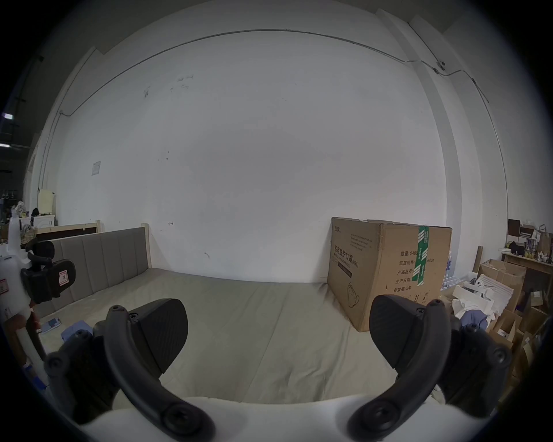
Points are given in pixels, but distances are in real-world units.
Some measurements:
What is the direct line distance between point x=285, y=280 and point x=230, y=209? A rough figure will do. approx. 67cm
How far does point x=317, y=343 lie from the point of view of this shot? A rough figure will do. approx. 53cm
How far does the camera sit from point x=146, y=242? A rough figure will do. approx. 112cm
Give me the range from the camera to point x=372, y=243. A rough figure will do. approx. 60cm
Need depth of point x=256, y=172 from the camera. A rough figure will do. approx. 114cm
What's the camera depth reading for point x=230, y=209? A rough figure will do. approx. 115cm
